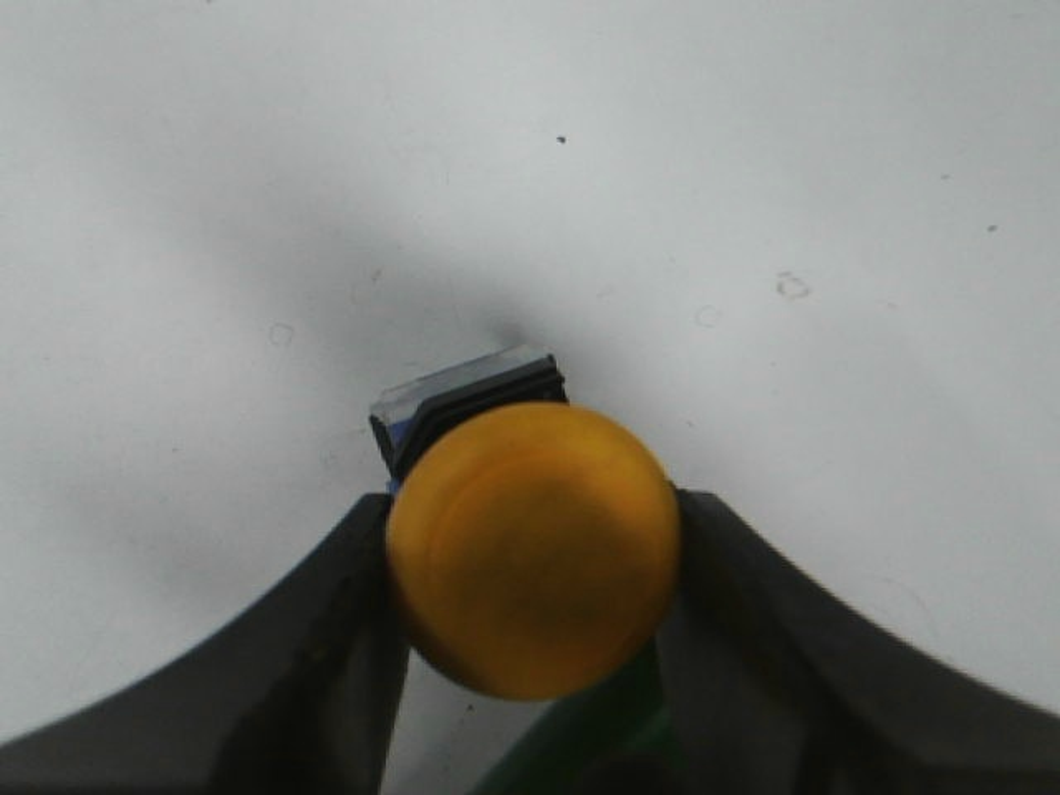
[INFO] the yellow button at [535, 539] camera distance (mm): 102
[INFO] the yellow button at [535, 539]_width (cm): 3.8
